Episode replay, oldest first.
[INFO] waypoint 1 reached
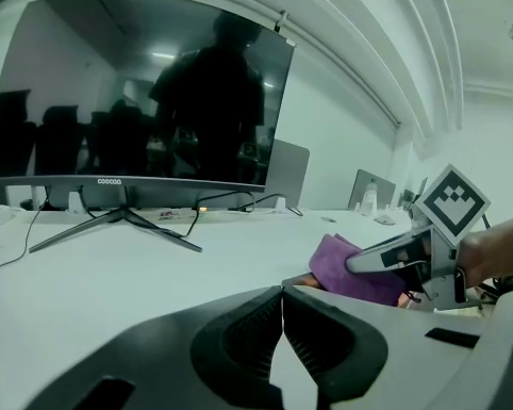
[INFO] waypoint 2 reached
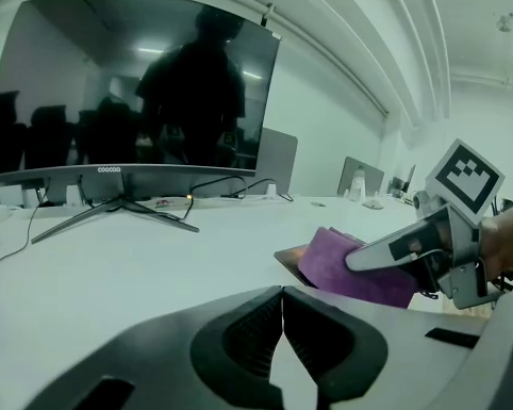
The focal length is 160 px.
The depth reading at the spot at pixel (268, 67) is 306mm.
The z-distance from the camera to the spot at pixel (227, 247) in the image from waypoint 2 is 268mm.
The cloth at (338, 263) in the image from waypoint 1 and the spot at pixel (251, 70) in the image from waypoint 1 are 382mm apart.
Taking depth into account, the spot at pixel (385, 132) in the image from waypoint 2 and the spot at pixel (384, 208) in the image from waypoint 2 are 1386mm apart.
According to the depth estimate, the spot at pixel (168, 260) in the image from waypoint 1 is 244mm from the camera.
